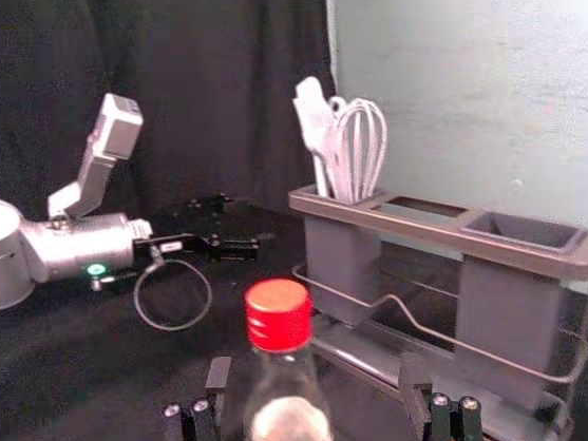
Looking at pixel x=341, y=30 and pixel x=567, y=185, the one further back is pixel x=341, y=30.
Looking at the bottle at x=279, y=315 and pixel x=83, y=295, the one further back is pixel x=83, y=295.
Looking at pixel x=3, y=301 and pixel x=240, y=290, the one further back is pixel x=240, y=290.
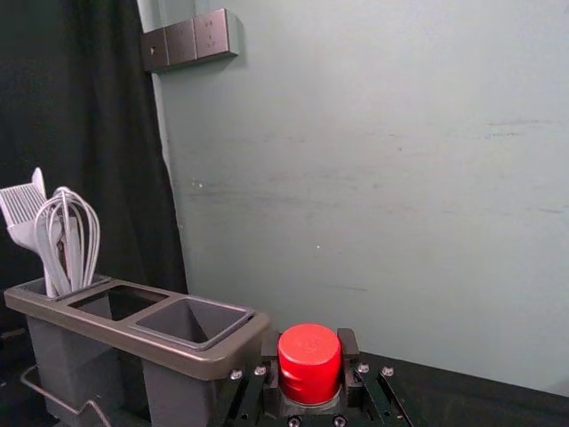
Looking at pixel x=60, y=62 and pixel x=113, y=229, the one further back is pixel x=113, y=229.
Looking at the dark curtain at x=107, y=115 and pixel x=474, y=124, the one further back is the dark curtain at x=107, y=115.
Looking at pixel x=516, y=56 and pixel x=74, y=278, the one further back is pixel x=516, y=56.
